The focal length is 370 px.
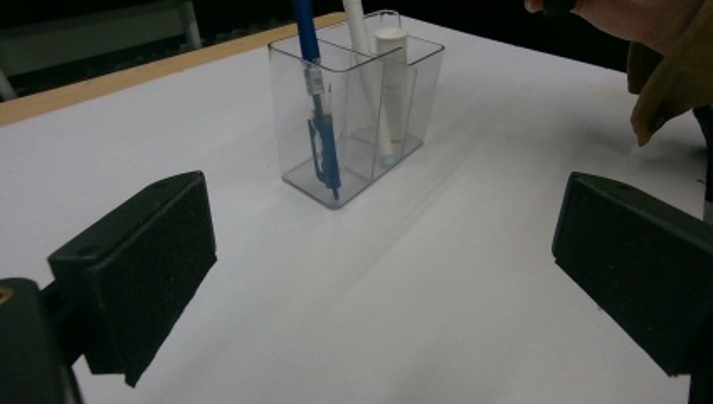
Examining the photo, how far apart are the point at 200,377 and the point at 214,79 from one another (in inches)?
13.38

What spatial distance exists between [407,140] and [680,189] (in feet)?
0.764

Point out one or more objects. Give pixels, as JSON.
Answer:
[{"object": "clear organizer", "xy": [359, 160]}]

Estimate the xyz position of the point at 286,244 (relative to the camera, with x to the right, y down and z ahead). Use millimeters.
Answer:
(-45, 27, 236)

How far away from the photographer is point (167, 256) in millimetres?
69

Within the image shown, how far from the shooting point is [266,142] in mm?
325

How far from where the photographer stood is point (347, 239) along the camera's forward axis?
0.242 metres

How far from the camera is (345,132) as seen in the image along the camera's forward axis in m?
0.224

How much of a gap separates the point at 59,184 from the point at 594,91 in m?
0.551

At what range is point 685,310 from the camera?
66 mm

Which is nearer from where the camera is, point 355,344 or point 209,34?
point 355,344

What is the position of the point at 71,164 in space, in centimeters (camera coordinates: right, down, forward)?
(-22.7, -3.1, 28.8)

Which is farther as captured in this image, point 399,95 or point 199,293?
point 399,95

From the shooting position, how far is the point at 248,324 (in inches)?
7.62

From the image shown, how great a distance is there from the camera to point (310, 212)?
260mm

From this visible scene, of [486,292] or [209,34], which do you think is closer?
[486,292]

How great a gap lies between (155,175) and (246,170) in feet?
0.225

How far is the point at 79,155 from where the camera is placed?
296 mm
